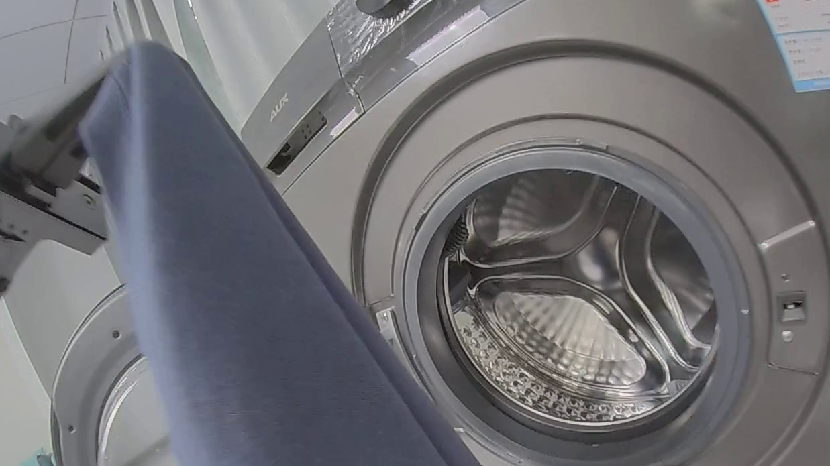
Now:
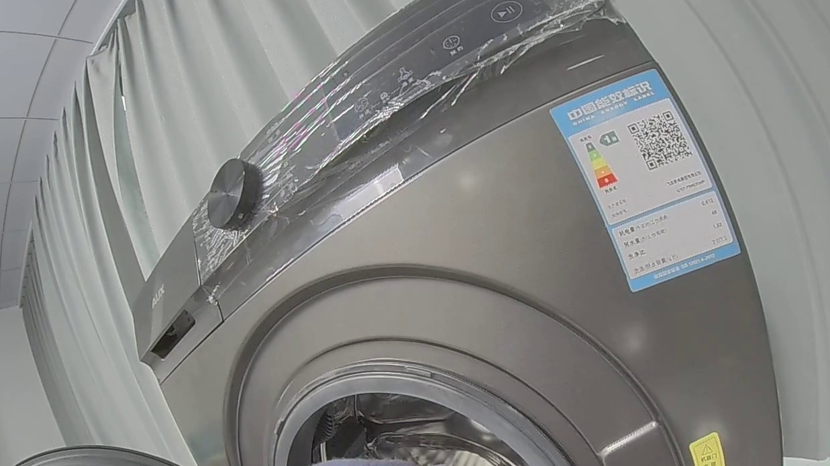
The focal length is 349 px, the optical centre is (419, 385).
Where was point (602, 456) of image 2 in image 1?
[761, 249]
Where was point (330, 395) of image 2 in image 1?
[487, 177]
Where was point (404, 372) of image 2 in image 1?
[576, 146]
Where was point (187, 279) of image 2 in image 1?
[321, 78]
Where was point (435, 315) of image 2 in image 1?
[613, 92]
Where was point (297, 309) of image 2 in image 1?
[456, 91]
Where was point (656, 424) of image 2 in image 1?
[813, 223]
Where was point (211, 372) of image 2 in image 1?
[342, 174]
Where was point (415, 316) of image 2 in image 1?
[591, 92]
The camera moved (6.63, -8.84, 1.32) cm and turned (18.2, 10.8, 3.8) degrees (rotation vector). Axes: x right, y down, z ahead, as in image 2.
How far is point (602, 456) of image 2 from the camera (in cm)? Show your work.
Match in image 1: (761, 249)
Lens distortion: too large to triangulate
Depth ≈ 20.8 cm
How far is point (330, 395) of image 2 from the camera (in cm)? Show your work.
Match in image 1: (487, 177)
Lens distortion: too large to triangulate
Depth ≈ 27.9 cm
